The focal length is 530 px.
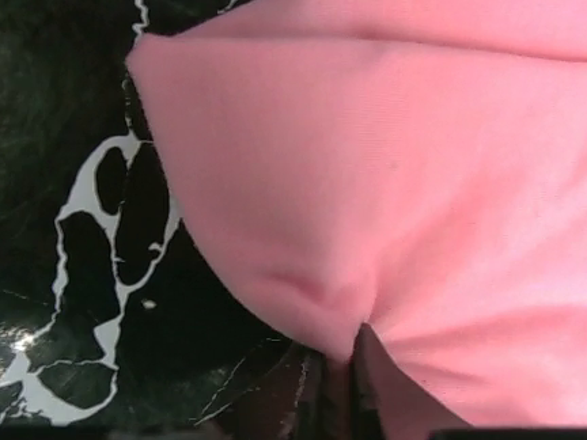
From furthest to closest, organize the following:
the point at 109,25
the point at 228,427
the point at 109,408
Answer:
1. the point at 109,408
2. the point at 109,25
3. the point at 228,427

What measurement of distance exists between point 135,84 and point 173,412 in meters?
0.083

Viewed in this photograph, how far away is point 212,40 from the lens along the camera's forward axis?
0.356 feet

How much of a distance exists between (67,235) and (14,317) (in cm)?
2.2

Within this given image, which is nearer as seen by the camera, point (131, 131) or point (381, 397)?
point (381, 397)

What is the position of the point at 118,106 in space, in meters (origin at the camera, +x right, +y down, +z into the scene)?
(-0.036, -0.023, 0.115)

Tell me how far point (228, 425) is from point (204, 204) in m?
0.054

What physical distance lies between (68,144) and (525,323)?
0.430 feet

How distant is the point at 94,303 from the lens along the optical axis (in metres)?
0.125

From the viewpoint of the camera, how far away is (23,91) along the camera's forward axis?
10.9 centimetres

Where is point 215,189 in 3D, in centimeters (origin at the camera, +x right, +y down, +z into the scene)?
(-1.6, -0.6, 11.7)

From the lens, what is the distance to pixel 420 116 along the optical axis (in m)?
0.125

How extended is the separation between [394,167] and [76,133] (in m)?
0.068

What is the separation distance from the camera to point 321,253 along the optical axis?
4.73 inches

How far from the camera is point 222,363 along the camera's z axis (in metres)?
0.142

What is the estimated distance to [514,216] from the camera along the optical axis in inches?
5.59

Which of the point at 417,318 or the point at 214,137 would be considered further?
the point at 417,318

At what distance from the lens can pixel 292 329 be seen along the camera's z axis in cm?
12.3

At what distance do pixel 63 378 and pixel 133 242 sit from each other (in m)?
0.037

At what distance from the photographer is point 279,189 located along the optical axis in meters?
0.117

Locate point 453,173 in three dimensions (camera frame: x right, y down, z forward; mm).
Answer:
(40, -12, 132)

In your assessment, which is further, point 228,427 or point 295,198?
point 295,198

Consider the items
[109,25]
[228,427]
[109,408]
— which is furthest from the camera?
[109,408]
